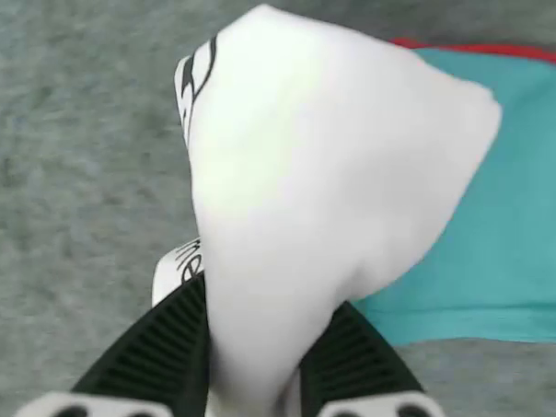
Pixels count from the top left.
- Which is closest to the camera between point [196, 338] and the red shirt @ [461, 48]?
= point [196, 338]
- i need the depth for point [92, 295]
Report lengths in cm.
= 27.6
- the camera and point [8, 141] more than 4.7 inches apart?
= Yes.
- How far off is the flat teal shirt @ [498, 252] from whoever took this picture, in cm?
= 25.4
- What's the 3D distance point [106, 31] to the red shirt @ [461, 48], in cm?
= 22.4
